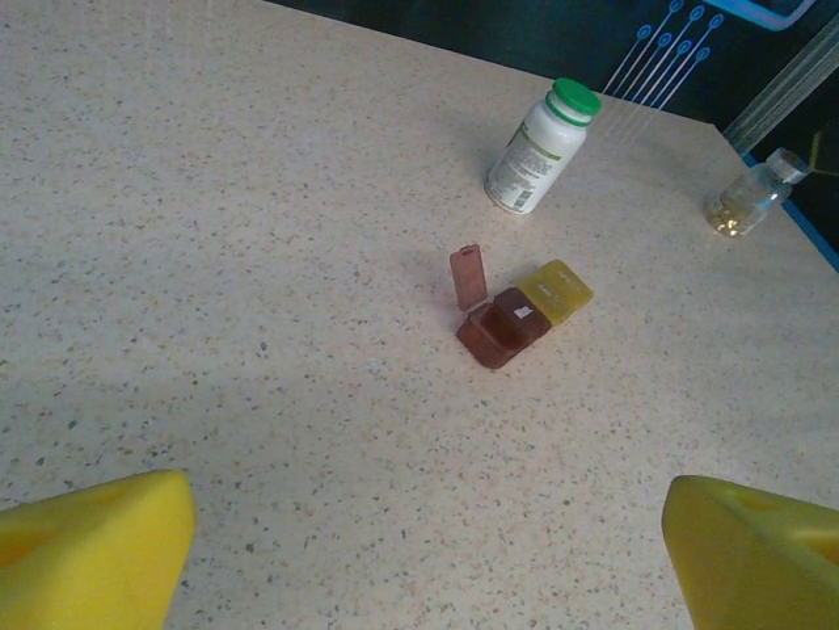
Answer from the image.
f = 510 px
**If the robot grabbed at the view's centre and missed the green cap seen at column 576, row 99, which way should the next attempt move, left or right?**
right

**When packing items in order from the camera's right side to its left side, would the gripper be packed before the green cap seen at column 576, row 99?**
no

